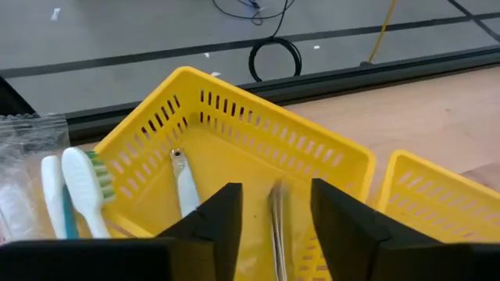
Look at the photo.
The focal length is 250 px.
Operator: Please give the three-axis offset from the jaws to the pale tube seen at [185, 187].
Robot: The fingertips need to go 0.059m left, 0.039m down and 0.067m forward.
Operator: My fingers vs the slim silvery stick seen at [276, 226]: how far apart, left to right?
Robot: Something like 0.008m right.
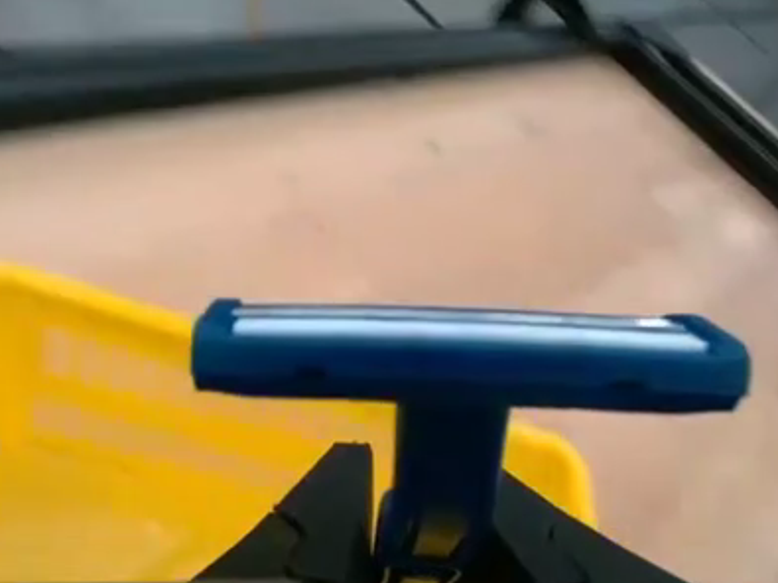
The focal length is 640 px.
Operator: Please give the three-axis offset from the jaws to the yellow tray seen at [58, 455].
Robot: The fingertips need to go 0.083m left, 0.029m down and 0.049m forward.
